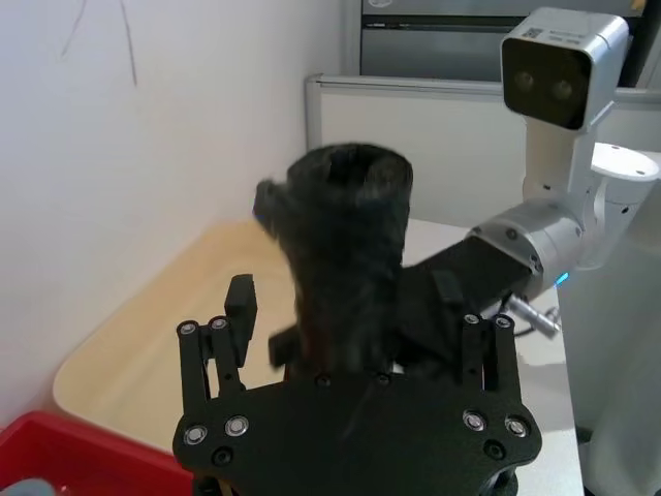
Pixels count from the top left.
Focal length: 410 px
> Distance from camera to the spot at [263, 54] minus distance to the spot at [150, 308]: what is it (cm)? Roughly is fine. Say it as you would aloud.
sixteen centimetres
> Distance from camera to the spot at [418, 177] minus distance to the spot at [557, 381]: what is it (cm)? Roughly is fine. Say it as you would aloud.
thirty-nine centimetres
> Distance from camera to the spot at [603, 337] minus distance to the spot at [114, 328]: what is it (cm)? Roughly is fine. Say it as you would aloud.
forty-nine centimetres
> Next, the distance between the spot at [21, 193] and the spot at [603, 337]. (Unit: cm) Roughly is fine. Say it as you would aloud.
one hundred fourteen centimetres
> Quick one: depth of the spot at [21, 193] (cm)? Roughly is fine. Say it as you would aloud.
thirty-five centimetres
> How far apart, point to point, are the spot at [114, 328] and the spot at [150, 308] (cm)? Roughly is fine. Say it as you would aloud.
six centimetres
> How far off is the spot at [418, 177] from the spot at [557, 381] (cm)? Roughly is fine. Say it as you would aloud.
fifty-three centimetres
